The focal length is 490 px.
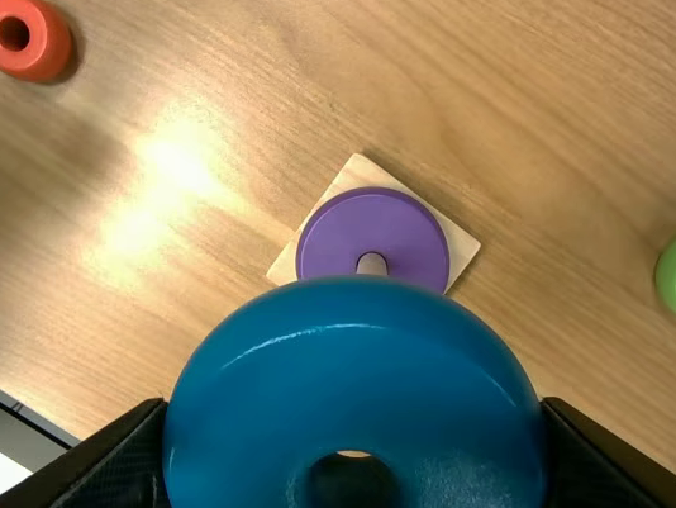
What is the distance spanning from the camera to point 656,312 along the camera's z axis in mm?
278

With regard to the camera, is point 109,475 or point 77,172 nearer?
point 109,475

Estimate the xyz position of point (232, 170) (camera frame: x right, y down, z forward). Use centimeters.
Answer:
(-5.9, -4.7, 27.8)

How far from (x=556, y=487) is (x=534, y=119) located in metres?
0.237

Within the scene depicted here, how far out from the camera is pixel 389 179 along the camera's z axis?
0.254 metres

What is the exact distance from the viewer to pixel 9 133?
0.926 ft

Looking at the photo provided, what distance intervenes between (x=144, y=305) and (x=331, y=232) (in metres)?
0.131

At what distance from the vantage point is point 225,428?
80 millimetres

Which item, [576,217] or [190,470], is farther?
[576,217]

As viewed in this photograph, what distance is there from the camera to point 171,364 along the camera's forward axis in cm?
30.0

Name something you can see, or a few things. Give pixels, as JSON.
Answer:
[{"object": "dark blue ring", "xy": [353, 371]}, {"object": "upright peg", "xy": [372, 265]}]

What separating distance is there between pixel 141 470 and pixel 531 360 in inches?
10.36

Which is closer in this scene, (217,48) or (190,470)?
(190,470)

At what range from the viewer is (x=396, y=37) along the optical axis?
0.261 metres

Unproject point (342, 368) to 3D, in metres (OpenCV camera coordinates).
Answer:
(0.001, 0.018, 0.076)

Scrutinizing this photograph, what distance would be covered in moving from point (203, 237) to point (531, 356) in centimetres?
20.4

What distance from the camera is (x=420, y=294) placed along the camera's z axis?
8.2 centimetres

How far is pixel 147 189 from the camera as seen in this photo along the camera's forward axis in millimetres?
283
